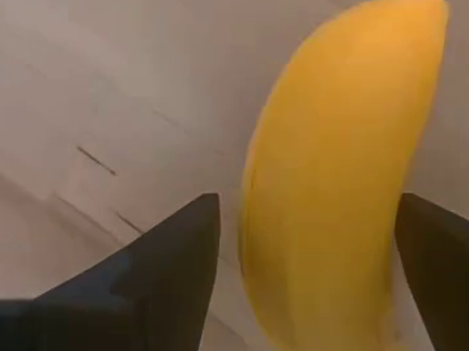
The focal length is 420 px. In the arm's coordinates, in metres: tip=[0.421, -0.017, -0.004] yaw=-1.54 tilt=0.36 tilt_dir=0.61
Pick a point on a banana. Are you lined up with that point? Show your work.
Banana: pixel (348, 106)
Going straight down, the gripper lands at: (314, 204)
Gap right in the image: about 0.009 m
Gap up in the image: about 0.025 m
Image right, in the arm's axes = (cos(yaw), sin(yaw)) = (cos(-1.54), sin(-1.54)) = (0.031, -1.000)
Image up, in the arm's axes = (-sin(yaw), cos(yaw)) = (1.000, 0.031)
Move = gap right * image right + gap up * image up = 0.009 * (0.031, -1.000) + 0.025 * (1.000, 0.031) = (0.025, -0.008) m
New position = tip + move = (0.421, -0.017) + (0.025, -0.008) = (0.446, -0.025) m
Length of the move = sqrt(0.025^2 + (-0.008)^2) = 0.026 m
Lined up (within 0.02 m)? 0.026 >= 0.02, so no
